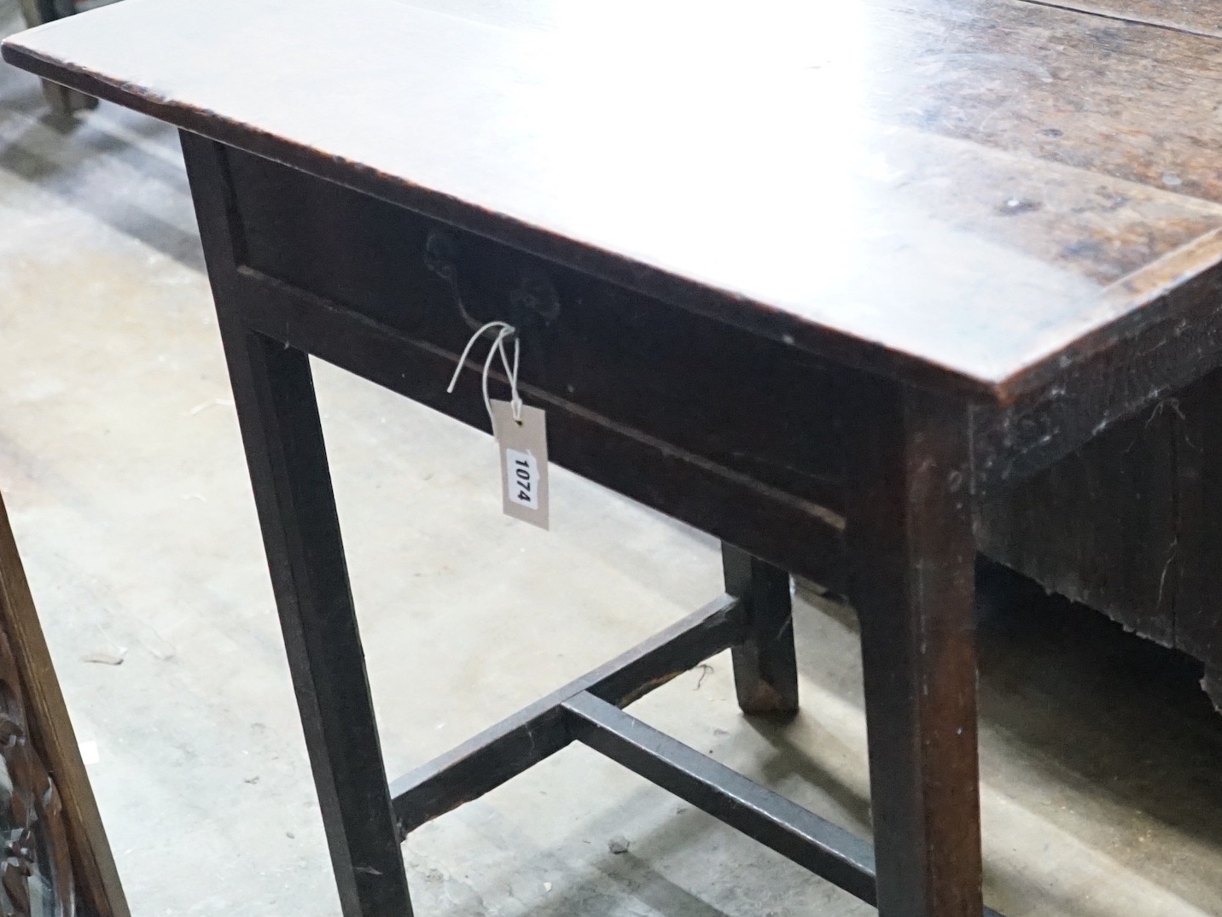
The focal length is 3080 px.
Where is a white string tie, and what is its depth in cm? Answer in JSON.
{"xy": [491, 357], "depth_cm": 201.5}
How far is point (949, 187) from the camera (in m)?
1.861
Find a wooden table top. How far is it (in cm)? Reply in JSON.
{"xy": [858, 84], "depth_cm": 202.1}
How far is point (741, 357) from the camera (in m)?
1.874
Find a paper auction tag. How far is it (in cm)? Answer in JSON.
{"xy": [522, 462], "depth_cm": 206.0}
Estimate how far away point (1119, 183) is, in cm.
184.6
